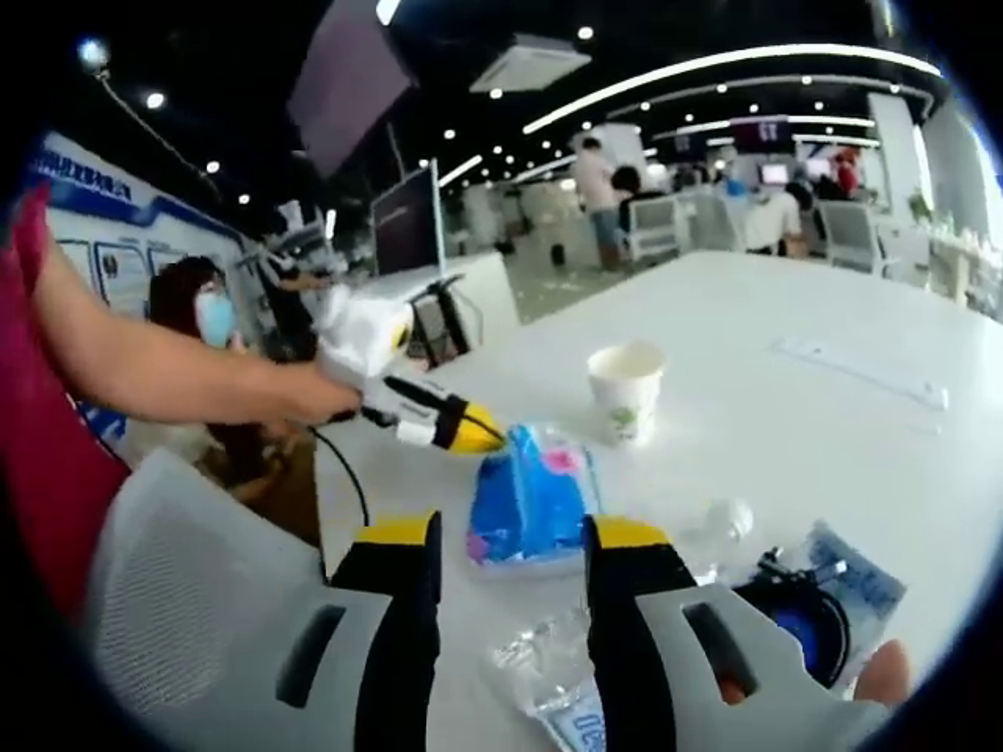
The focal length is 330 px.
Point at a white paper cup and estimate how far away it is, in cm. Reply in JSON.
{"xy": [635, 400], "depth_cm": 26.4}
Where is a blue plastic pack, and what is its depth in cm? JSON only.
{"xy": [538, 489], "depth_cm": 24.3}
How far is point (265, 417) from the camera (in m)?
0.237
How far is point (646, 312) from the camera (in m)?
0.579
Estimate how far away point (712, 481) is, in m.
0.225
